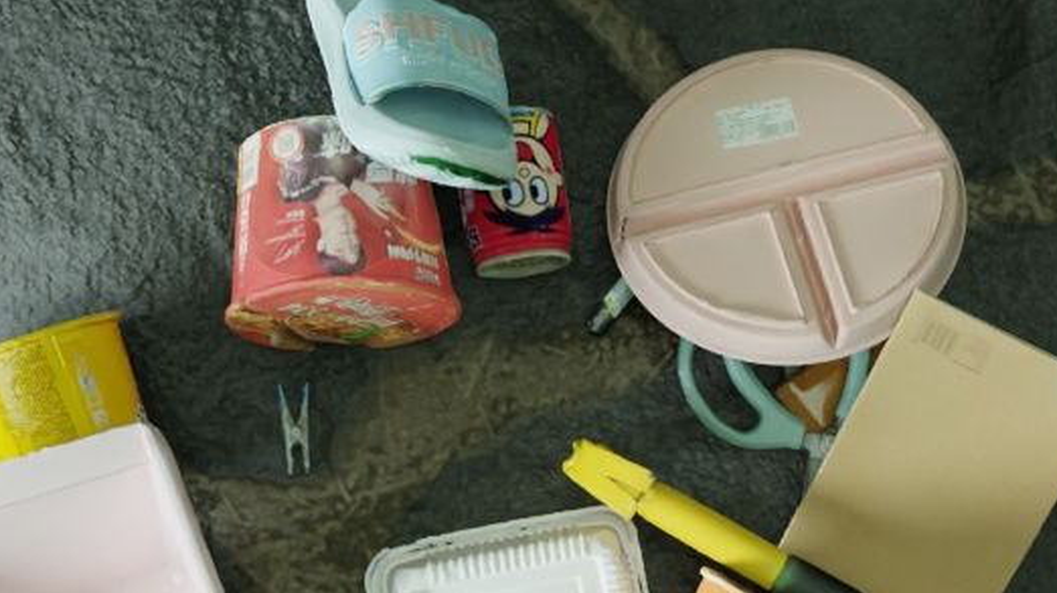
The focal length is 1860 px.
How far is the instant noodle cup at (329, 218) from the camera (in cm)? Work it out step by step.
Edges: (225, 309), (461, 309)
Physical span ≈ 14.1 cm
Span in pixels = 461 − 225 = 236 px
Depth = focal length × physical span ÷ span in pixels = 1860 × 14.1 ÷ 236 = 111.1 cm
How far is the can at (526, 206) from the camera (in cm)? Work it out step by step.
Edges: (511, 107), (535, 276)
Physical span ≈ 10.6 cm
Span in pixels = √((535 − 511)² + (276 − 107)²) = 171 px
Depth = focal length × physical span ÷ span in pixels = 1860 × 10.6 ÷ 171 = 115.3 cm
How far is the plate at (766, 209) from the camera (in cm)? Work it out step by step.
Edges: (607, 209), (967, 209)
Physical span ≈ 22.7 cm
Span in pixels = 967 − 607 = 360 px
Depth = focal length × physical span ÷ span in pixels = 1860 × 22.7 ÷ 360 = 117.3 cm
